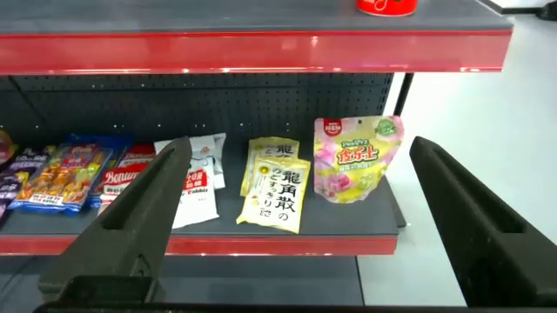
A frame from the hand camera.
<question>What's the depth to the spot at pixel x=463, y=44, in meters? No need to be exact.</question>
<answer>0.29 m.</answer>
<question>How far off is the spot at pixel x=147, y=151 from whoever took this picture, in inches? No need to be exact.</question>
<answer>30 in.</answer>
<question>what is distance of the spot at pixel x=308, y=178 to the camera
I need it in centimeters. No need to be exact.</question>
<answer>70 cm.</answer>
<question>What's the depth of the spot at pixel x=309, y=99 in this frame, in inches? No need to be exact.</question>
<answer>28 in.</answer>
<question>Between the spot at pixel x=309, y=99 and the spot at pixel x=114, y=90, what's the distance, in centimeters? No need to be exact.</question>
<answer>48 cm.</answer>
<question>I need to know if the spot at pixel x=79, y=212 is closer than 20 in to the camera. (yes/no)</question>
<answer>No.</answer>
